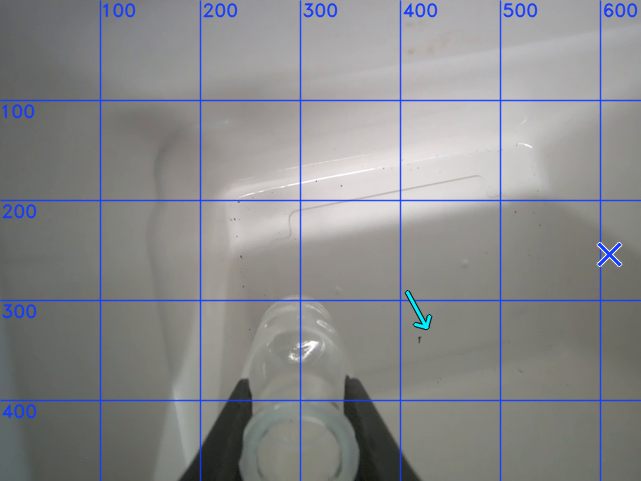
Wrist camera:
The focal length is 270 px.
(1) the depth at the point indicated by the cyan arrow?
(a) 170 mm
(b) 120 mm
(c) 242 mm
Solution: (c)
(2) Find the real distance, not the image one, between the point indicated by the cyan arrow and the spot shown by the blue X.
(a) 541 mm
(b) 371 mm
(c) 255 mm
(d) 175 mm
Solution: (d)
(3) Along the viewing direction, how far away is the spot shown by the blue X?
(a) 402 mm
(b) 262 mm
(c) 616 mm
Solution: (b)
